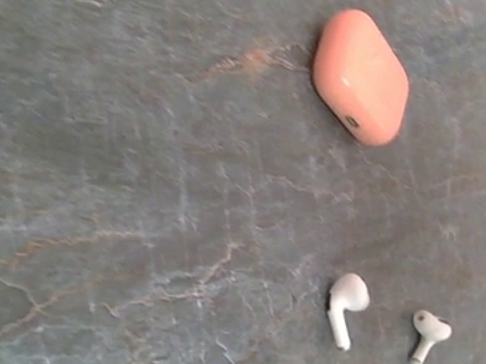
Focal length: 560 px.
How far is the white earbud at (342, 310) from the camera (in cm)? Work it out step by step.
Real span ≈ 2.7 cm
Opposite edges: (333, 333), (358, 276)
Span in the image = √((358 - 333)² + (333 - 276)²) = 62 px
Distance = focal length × real span / span in the image = 560 × 2.7 / 62 = 24.4 cm
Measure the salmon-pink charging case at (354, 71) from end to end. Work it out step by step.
Real span ≈ 5.9 cm
Opposite edges: (325, 26), (396, 133)
Span in the image = √((396 - 325)² + (133 - 26)²) = 128 px
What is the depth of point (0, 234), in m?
0.137
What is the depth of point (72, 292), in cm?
15.2
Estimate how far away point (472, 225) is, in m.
0.386
